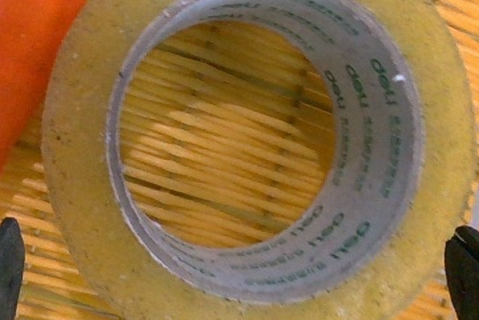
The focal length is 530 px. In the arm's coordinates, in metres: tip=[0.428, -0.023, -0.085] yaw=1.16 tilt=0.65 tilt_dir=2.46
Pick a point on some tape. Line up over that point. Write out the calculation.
Tape: pixel (250, 315)
Spot straight below the gripper: (160, 217)
Offset right in the image: about 0.014 m
Offset up in the image: about -0.020 m
Image right, in the arm's axes = (cos(yaw), sin(yaw)) = (cos(1.16), sin(1.16)) = (0.399, 0.917)
Image up, in the arm's axes = (-sin(yaw), cos(yaw)) = (-0.917, 0.399)
Move = offset right * image right + offset up * image up = 0.014 * (0.399, 0.917) + (-0.020) * (-0.917, 0.399) = (0.024, 0.005) m
Target = tip + move = (0.428, -0.023) + (0.024, 0.005) = (0.452, -0.018) m
Length of the move = sqrt(0.024^2 + 0.005^2) = 0.025 m
Lined up before moving (within 0.02 m)? 0.025 >= 0.02, so no
